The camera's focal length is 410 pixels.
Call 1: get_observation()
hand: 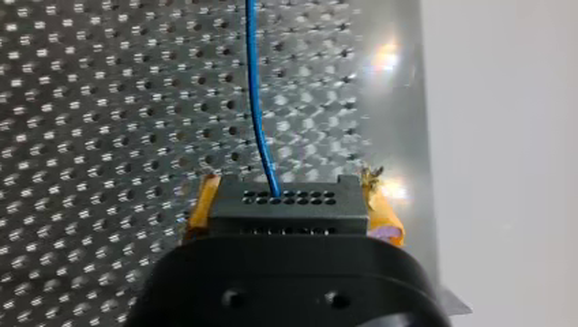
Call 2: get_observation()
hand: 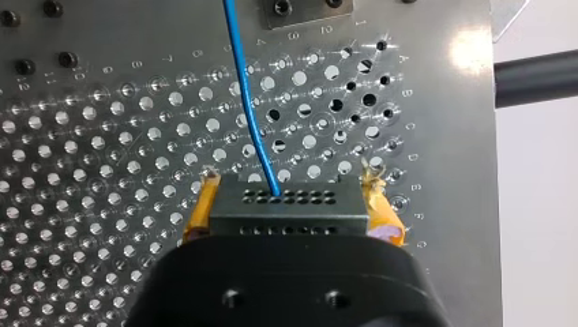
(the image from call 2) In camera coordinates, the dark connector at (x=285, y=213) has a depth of 11.3 centimetres.
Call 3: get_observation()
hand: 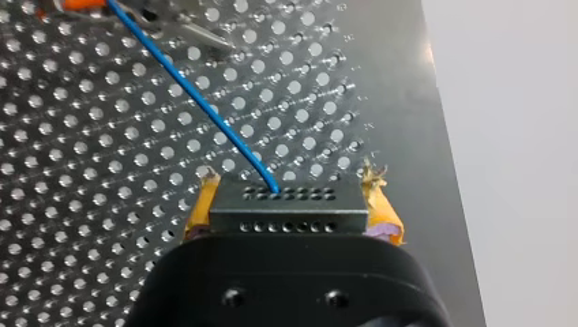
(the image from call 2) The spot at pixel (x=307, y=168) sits 26.6 centimetres from the camera.
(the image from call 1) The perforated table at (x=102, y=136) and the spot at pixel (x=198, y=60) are 9.2 centimetres apart.
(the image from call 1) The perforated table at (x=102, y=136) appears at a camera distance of 30.7 centimetres.
